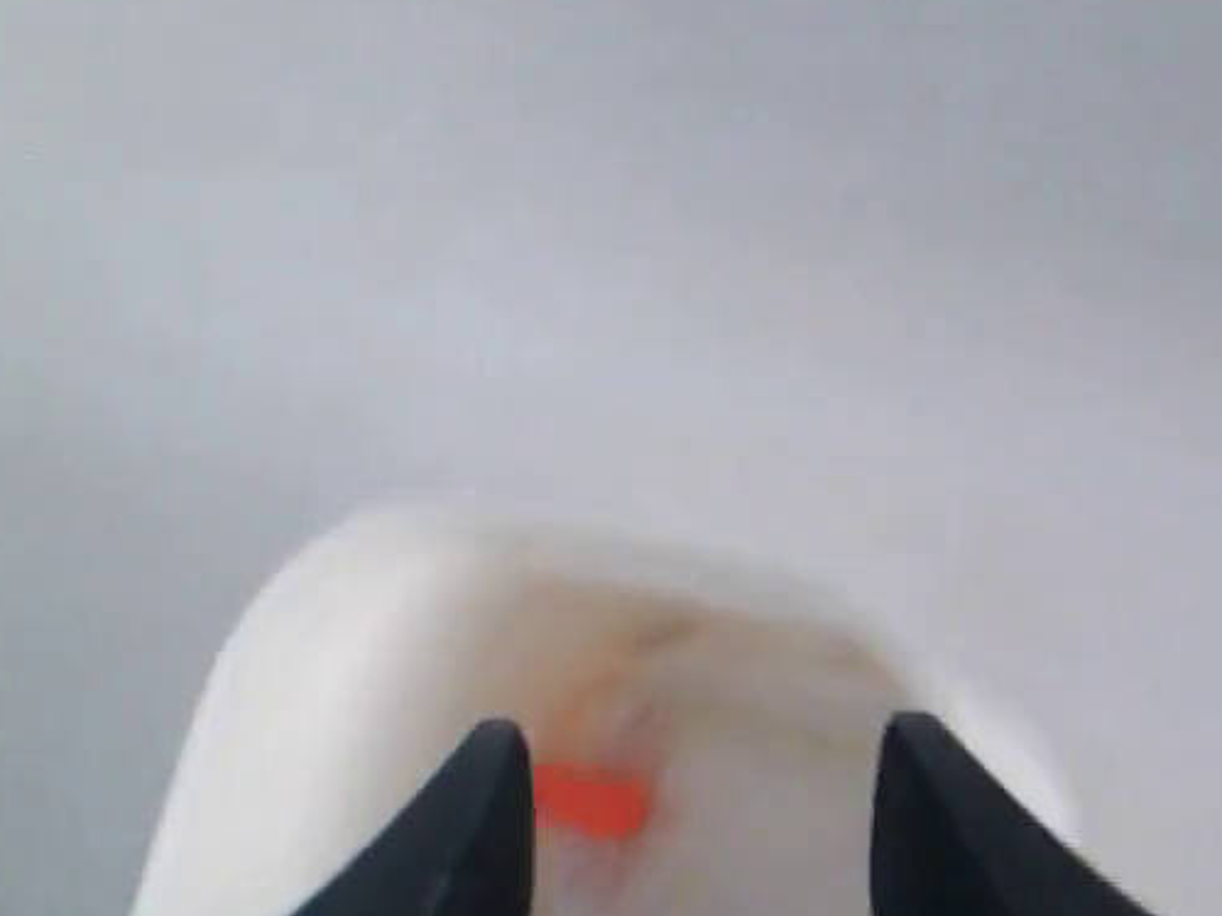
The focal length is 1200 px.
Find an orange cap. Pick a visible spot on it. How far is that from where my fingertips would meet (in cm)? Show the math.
Where the fingertips would meet: pixel (723, 817), depth ~ 12.0 cm
Orange cap: pixel (593, 799), depth ~ 35.3 cm
Ahead = object depth - fingertip depth = 35.3 - 12.0 = 23.3 cm
Right of the fingertips ~ -3.5 cm
Down from the fingertips ~ 6.0 cm
Distance = sqrt(ahead**2 + right**2 + down**2) = sqrt(23.3**2 + (-3.5)**2 + 6.0**2) = 24.3 cm
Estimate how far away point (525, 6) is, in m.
0.462
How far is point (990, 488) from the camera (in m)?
0.342
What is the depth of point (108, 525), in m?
0.504
